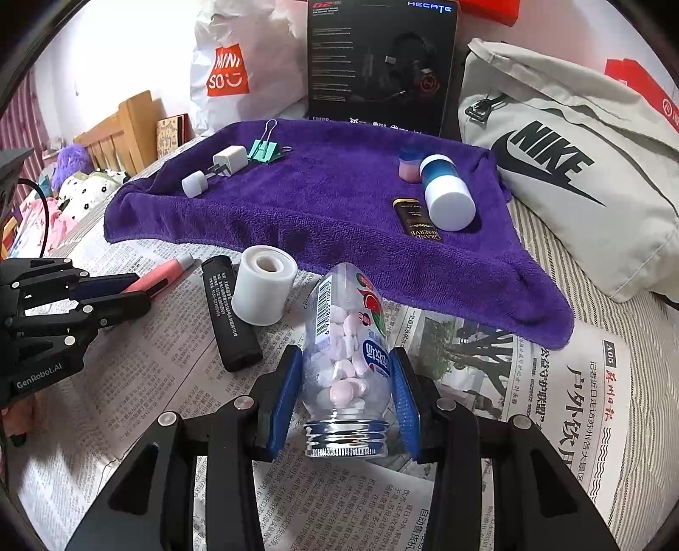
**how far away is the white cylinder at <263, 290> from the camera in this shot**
about 11.6 cm

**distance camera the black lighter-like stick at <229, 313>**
about 12.7 cm

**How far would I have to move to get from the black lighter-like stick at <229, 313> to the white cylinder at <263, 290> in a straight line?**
about 2.9 cm

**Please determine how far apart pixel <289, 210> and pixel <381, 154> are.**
about 18.4 cm

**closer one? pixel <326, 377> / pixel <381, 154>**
pixel <326, 377>

